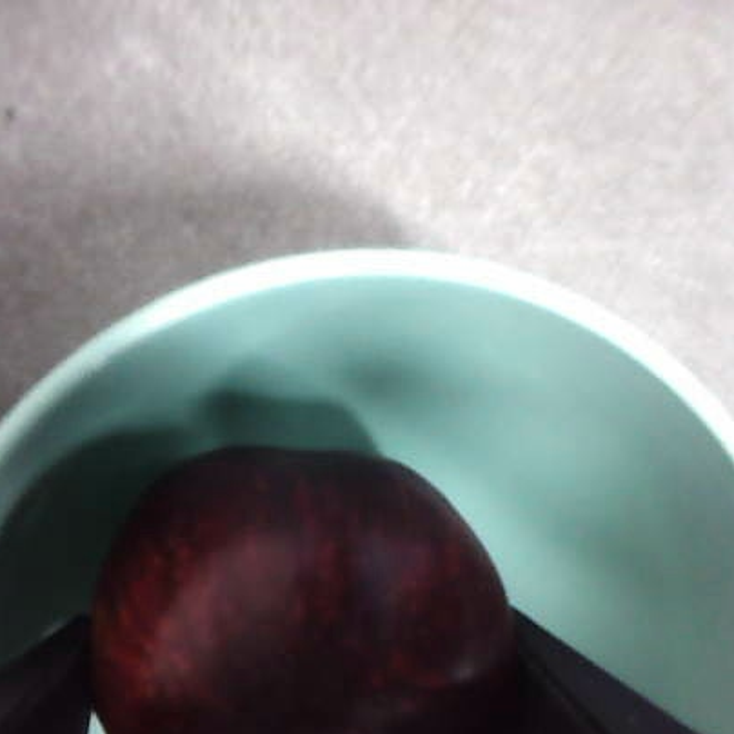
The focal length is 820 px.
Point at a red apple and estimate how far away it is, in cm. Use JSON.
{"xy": [304, 658], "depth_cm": 9.6}
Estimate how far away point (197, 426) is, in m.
0.138
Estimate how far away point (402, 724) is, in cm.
9.6
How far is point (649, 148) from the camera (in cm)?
16.5
